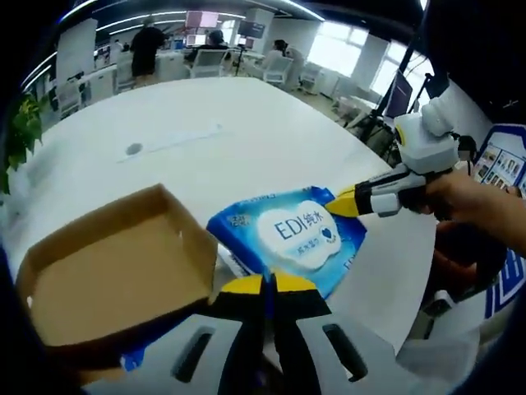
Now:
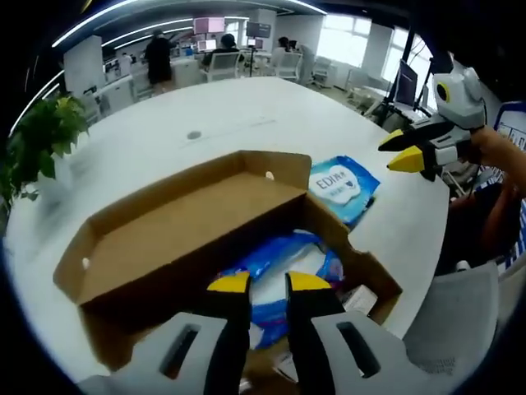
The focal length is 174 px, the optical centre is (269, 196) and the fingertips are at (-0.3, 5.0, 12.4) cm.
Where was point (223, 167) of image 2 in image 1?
[144, 204]
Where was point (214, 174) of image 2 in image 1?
[135, 213]
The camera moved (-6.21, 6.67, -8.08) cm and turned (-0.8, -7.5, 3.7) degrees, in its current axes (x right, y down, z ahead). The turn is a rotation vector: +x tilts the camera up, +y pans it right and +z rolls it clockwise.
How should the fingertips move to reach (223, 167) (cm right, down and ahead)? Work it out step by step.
Match in image 1: (144, 204)
Lens distortion: too large to triangulate
Estimated depth ≈ 28.1 cm
Right of the camera ≈ -7.7 cm
Down from the camera ≈ -4.8 cm
Offset = (right, down, depth) - fingertips = (-7.7, -4.8, 28.1) - (-0.3, 5.0, 12.4) = (-7.4, -9.8, 15.7) cm
Would closing now pinch that exact spot? no
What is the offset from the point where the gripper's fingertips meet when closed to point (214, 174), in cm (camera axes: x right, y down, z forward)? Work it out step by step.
Match in image 1: (135, 213)
Lens distortion: too large to triangulate
Estimated depth ≈ 27.5 cm
Right of the camera ≈ -9.1 cm
Down from the camera ≈ -3.6 cm
Offset = (right, down, depth) - fingertips = (-9.1, -3.6, 27.5) - (-0.3, 5.0, 12.4) = (-8.8, -8.6, 15.1) cm
Would closing now pinch that exact spot? no
